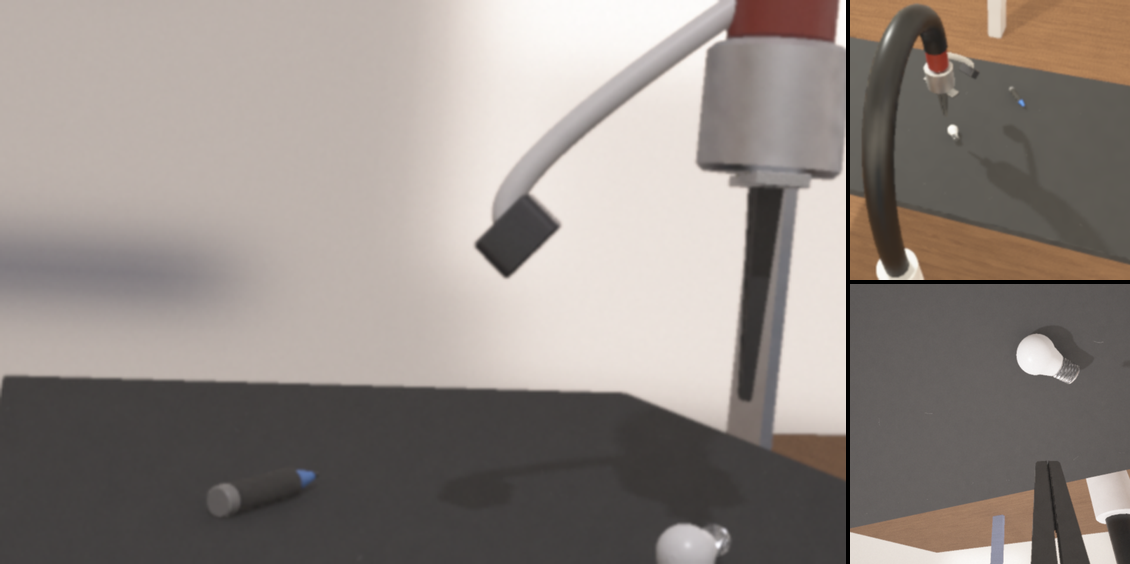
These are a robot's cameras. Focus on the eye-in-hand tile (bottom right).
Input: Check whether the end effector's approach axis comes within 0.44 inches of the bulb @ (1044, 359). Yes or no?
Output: No
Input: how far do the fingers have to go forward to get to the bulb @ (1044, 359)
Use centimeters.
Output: 6.6 centimeters ahead.
